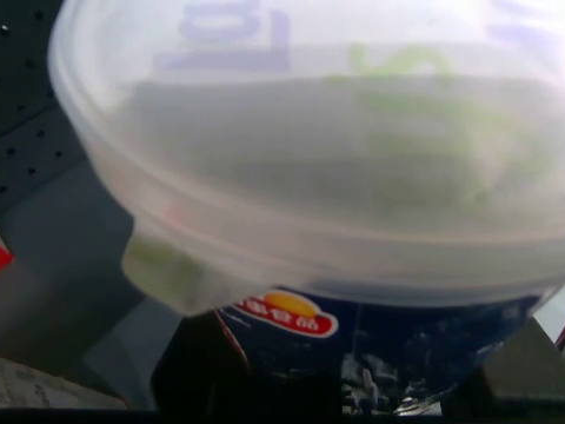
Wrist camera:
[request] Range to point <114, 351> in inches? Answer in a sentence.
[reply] From the lens, point <114, 351> is about 10.3 in away.
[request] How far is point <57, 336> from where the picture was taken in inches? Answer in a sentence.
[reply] In camera coordinates, point <57, 336> has a depth of 10.8 in.
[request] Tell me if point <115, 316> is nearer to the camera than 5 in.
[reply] no
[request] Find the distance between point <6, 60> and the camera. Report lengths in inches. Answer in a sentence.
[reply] Point <6, 60> appears at a camera distance of 11.4 in.
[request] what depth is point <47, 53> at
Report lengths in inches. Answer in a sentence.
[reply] Seen from the camera, point <47, 53> lies at a depth of 12.0 in.
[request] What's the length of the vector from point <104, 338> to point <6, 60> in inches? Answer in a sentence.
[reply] The straight-line distance between point <104, 338> and point <6, 60> is 8.1 in.
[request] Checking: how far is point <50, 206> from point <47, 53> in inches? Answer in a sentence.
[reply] Measured point to point, point <50, 206> and point <47, 53> are 4.7 in apart.
